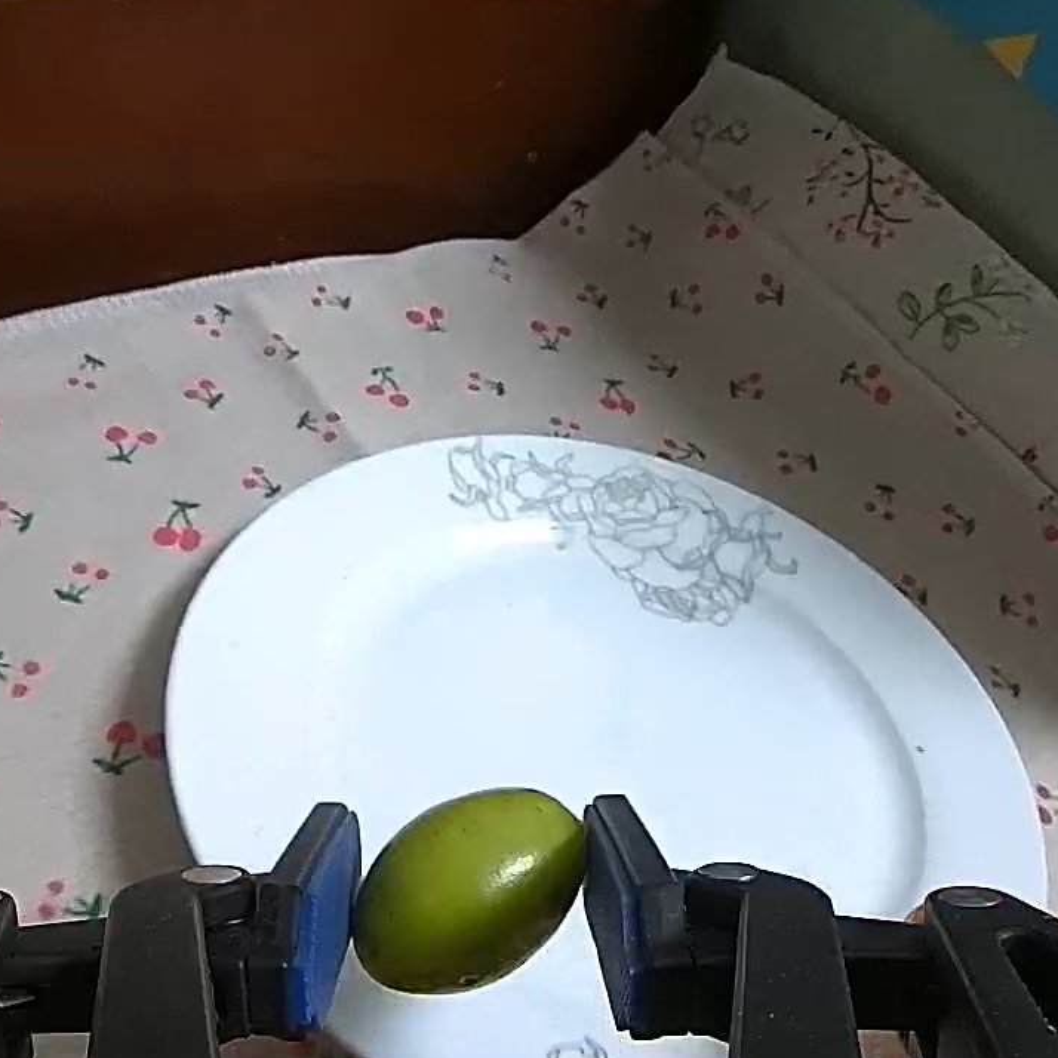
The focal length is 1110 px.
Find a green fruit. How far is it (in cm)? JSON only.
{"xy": [480, 877], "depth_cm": 13.3}
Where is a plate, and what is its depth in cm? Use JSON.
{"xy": [448, 615], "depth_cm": 26.7}
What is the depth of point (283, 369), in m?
0.327
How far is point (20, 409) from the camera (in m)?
0.292
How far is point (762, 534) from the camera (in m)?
0.305
